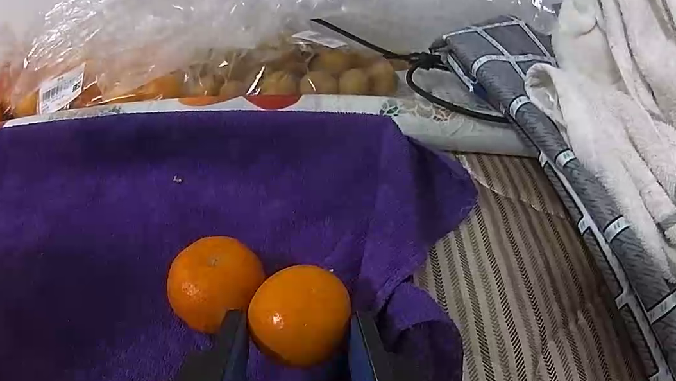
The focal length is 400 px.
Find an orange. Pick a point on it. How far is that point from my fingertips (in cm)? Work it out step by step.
Where the fingertips would meet: at (301, 331), depth ≈ 12.9 cm
Orange: at (299, 315), depth ≈ 11.0 cm
Forward = object depth − fingertip depth = 11.0 − 12.9 = -1.9 cm
Right of the fingertips ≈ -0.1 cm
Down from the fingertips ≈ -1.0 cm
Straight-line distance = √(forward² + right² + down²) = √((-1.9)² + (-0.1)² + (-1.0)²) = 2.1 cm
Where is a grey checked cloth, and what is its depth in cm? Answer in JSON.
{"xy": [593, 193], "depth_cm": 14.6}
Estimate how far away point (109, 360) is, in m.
0.150
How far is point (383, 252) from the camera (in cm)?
14.9
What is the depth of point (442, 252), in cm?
18.7
